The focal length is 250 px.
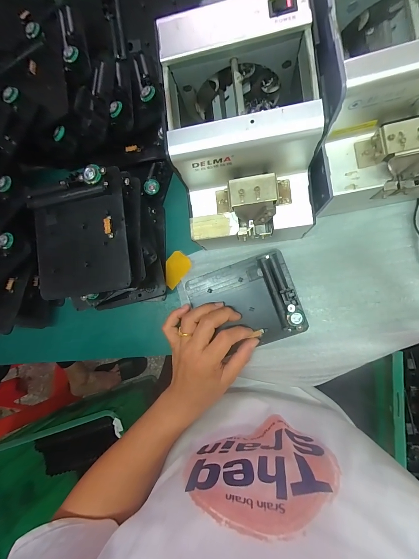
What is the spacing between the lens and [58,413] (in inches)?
42.68

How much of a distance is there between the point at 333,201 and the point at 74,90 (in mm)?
351

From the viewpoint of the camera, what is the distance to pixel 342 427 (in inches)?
11.66

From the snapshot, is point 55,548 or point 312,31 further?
point 55,548

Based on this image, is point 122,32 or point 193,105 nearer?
point 193,105

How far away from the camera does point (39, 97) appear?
0.318 metres

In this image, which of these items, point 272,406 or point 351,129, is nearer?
point 351,129

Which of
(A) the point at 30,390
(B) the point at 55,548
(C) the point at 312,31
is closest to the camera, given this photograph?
(C) the point at 312,31

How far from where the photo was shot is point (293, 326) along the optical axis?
12.09 inches

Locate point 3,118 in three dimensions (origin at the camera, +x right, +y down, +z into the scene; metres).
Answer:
(-0.244, -0.190, 0.302)

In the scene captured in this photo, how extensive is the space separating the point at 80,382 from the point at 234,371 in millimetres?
960

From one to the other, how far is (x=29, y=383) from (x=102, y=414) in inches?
28.48

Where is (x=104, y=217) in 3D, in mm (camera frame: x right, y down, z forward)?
(-110, -65, 268)

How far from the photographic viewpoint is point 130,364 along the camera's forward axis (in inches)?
44.18

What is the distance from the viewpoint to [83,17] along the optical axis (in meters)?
0.355

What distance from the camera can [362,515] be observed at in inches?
7.11

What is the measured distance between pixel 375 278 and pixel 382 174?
0.125 meters

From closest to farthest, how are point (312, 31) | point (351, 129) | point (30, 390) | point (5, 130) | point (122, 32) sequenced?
point (312, 31) → point (351, 129) → point (5, 130) → point (122, 32) → point (30, 390)

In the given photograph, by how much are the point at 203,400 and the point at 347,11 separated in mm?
405

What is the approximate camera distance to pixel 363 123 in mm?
231

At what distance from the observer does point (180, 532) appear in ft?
0.619

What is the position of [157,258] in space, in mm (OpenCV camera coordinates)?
(-66, -26, 322)

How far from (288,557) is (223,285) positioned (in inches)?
9.71
